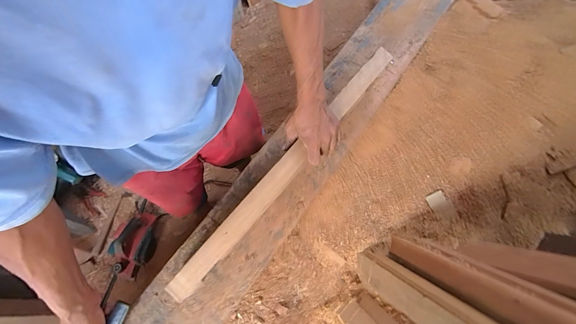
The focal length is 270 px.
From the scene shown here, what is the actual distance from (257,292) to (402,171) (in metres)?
0.522

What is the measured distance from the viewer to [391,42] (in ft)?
2.434

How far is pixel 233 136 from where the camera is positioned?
2.448 ft

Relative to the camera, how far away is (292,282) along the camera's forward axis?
79.1cm

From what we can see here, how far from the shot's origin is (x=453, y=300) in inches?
20.55

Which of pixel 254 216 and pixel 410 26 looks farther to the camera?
pixel 410 26

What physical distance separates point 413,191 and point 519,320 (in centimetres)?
35.4

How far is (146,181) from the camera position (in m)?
0.608

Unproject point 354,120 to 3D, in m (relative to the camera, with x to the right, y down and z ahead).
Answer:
(0.166, -0.104, 0.683)

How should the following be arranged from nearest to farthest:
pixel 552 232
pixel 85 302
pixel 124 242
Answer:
pixel 85 302 → pixel 552 232 → pixel 124 242

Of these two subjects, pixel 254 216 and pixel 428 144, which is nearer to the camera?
pixel 254 216

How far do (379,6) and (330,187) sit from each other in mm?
531

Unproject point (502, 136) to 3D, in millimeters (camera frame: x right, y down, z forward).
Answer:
(540, -64, 690)

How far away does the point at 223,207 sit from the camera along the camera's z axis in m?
0.623

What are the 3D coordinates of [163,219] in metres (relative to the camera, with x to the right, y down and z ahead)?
(-0.547, 0.250, 1.202)

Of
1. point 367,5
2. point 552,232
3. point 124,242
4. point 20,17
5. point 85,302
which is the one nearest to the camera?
point 20,17

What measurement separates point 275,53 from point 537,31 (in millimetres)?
1075

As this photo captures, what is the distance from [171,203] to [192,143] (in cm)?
23.4

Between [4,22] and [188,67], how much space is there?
0.169 m

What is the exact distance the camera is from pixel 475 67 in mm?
728

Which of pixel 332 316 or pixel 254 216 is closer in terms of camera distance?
pixel 254 216

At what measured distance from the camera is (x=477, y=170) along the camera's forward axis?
71.1 cm

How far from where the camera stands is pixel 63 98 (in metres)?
0.243
